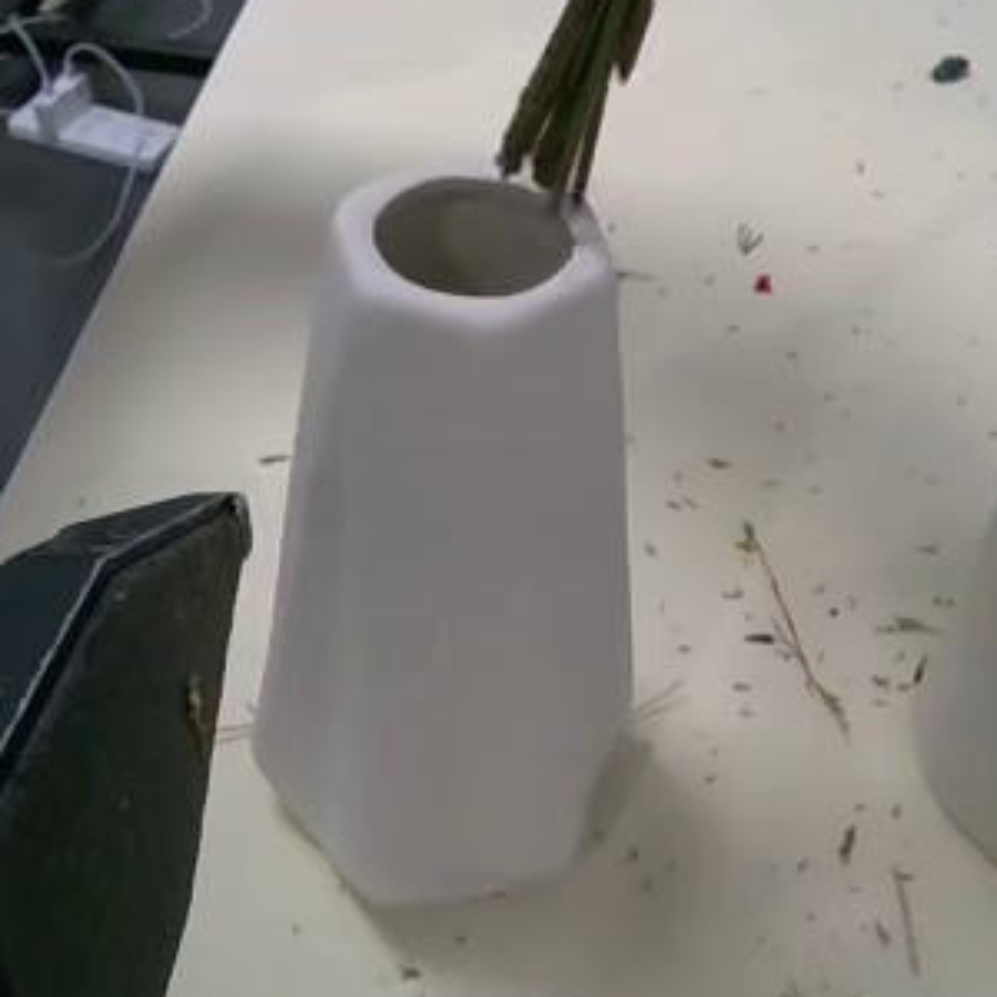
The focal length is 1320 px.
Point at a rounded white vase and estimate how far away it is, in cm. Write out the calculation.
Pixel: (443, 706)
Opposite edges: (287, 520), (626, 569)
Apparent size = sqrt((626 - 287)^2 + (569 - 520)^2) = 343 px
Real size ≈ 5.7 cm
Distance from the camera = focal length * real size / apparent size = 1320 * 5.7 / 343 = 21.9 cm
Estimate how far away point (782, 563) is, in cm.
33.5
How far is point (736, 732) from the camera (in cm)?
29.6
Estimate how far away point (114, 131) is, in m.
1.603
